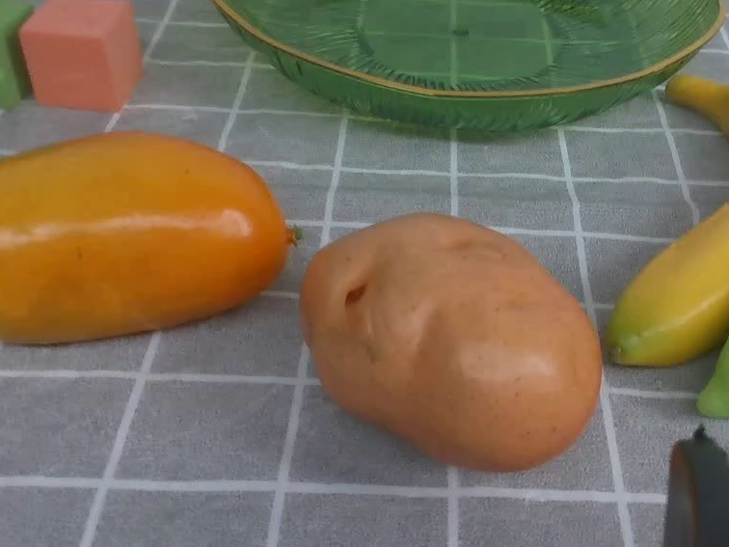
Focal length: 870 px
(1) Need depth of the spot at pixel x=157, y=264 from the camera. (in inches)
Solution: Around 10.5 inches.
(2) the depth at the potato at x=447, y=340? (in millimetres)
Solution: Looks like 218 millimetres.
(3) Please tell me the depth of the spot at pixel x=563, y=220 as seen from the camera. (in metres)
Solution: 0.337 metres, roughly.
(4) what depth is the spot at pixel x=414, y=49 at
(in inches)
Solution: 17.3 inches.
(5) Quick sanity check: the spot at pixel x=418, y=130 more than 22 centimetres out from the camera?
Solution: yes
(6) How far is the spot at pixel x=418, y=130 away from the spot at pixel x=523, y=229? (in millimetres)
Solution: About 78 millimetres, straight-line.
